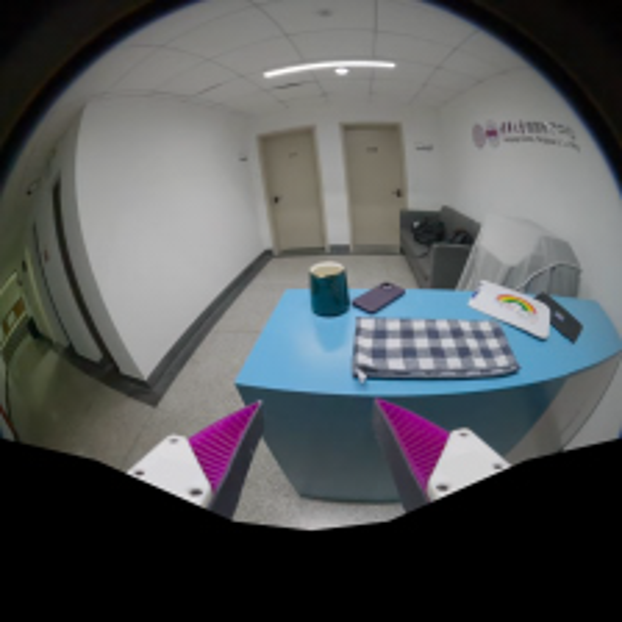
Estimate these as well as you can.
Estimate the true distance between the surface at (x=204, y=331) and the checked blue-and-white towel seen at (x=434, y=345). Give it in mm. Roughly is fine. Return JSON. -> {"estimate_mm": 2255}
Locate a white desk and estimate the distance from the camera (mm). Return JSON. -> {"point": null, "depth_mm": null}
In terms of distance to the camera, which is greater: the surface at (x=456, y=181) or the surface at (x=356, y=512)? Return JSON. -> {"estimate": "surface at (x=456, y=181)"}
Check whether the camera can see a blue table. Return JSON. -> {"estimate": true}
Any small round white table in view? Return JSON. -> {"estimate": false}
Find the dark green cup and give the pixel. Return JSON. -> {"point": [329, 287]}
